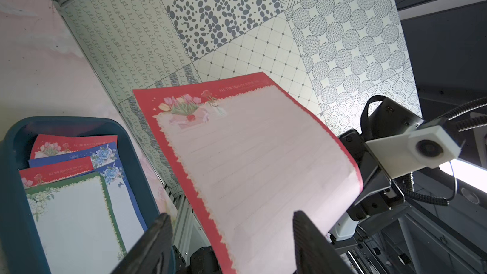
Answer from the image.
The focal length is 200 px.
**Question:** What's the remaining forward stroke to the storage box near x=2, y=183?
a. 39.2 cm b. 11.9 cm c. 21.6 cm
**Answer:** b.

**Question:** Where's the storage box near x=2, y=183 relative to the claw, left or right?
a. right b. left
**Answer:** b.

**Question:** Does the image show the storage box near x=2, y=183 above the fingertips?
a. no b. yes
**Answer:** b.

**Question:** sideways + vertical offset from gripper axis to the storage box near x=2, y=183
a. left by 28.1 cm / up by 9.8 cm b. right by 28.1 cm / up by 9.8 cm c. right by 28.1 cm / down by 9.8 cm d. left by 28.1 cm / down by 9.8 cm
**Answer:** d.

